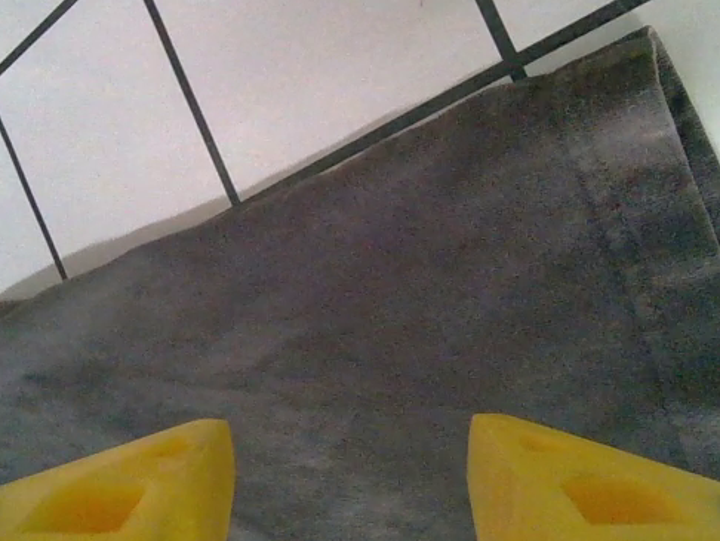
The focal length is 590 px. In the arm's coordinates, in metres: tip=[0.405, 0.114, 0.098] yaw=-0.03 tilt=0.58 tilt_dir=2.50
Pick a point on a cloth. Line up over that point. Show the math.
Cloth: at (531, 255)
Spot straight below the gripper: (485, 314)
Gap right in the image ≈ 0.012 m
Gap up in the image ≈ 0.017 m
Image right, in the arm's axes = (cos(yaw), sin(yaw)) = (cos(-0.03), sin(-0.03)) = (1.000, -0.030)
Image up, in the arm's axes = (-sin(yaw), cos(yaw)) = (0.030, 1.000)
Move = gap right × image right + gap up × image up = 0.012 × (1.000, -0.030) + 0.017 × (0.030, 1.000) = (0.013, 0.017) m
Goal = tip + move = (0.405, 0.114) + (0.013, 0.017) = (0.418, 0.131) m
Distance to move = √(0.013² + 0.017²) = 0.021 m
Lined up to begin with (within 0.02 m)? 0.021 ≥ 0.02, so no
